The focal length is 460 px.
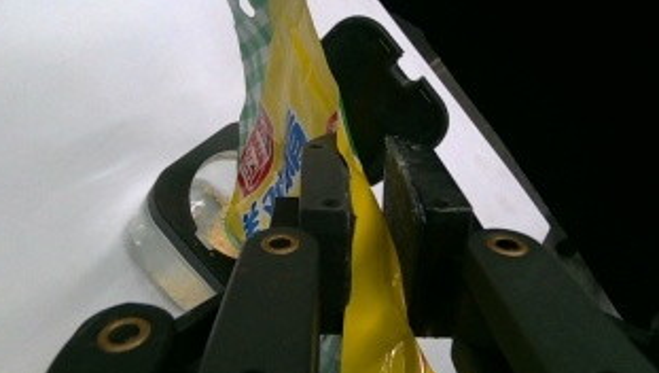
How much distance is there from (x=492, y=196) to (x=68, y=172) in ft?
1.21

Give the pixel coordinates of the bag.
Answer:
[291,130]

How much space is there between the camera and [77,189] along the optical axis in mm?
262

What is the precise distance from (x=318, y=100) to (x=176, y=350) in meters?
0.07

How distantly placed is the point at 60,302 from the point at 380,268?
213 mm

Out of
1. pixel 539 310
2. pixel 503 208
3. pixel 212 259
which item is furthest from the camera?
pixel 503 208

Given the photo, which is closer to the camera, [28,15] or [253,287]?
[253,287]

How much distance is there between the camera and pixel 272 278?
6.8cm

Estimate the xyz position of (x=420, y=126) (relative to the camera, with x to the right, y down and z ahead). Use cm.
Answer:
(4.2, -2.8, 21.2)

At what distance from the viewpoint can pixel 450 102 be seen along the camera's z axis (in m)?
0.48

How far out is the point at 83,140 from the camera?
10.71 inches

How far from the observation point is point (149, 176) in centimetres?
28.7

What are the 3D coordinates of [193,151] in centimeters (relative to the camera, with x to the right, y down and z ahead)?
(-6.5, -1.7, 21.9)

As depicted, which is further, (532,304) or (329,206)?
(329,206)

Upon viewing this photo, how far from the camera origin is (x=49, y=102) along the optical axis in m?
0.27

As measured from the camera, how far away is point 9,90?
0.850ft

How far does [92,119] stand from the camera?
0.28m

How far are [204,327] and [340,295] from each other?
2.5 centimetres
